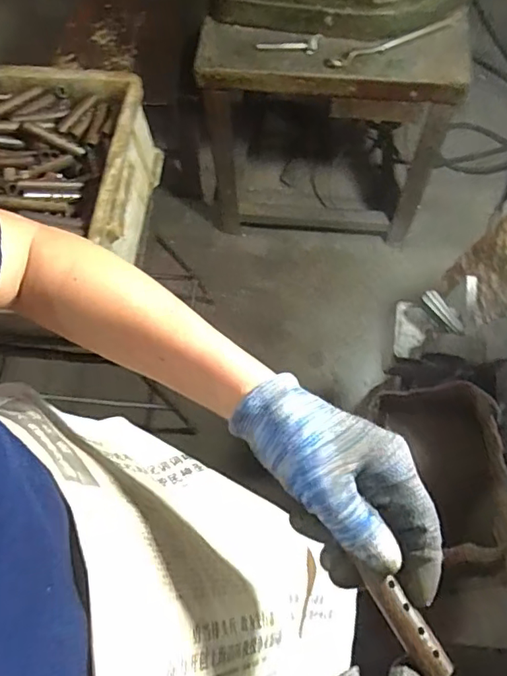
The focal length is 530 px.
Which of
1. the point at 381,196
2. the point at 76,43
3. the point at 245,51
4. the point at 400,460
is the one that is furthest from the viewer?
the point at 381,196

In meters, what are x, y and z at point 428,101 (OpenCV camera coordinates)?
(0.331, -0.451, 0.949)

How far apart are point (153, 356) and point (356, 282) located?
1.21 m

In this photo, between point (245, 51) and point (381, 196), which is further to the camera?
point (381, 196)

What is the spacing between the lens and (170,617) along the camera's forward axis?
1.010 ft

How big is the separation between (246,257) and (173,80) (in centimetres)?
53.2

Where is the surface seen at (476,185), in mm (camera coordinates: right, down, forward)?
(644, -444, 1469)

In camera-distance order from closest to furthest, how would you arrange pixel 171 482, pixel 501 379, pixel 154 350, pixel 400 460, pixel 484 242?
pixel 400 460 → pixel 154 350 → pixel 171 482 → pixel 501 379 → pixel 484 242

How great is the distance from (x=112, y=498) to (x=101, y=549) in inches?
1.79

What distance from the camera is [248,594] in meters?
0.39

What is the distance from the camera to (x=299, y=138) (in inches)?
65.76

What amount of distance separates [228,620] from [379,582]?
4.37 inches

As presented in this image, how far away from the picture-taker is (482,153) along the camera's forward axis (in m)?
1.61

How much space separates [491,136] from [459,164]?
0.12 m

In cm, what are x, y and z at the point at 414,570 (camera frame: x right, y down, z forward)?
(8.5, 12.0, 28.9)

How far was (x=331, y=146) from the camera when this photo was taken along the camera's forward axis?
161.1cm

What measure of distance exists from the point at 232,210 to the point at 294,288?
28.8 cm

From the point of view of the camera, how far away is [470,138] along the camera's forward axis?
5.184 feet

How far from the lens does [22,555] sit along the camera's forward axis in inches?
9.44

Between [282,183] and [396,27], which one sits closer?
[396,27]

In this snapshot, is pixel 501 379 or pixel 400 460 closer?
pixel 400 460

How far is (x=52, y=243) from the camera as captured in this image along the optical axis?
342mm

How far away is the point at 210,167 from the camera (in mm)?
1501
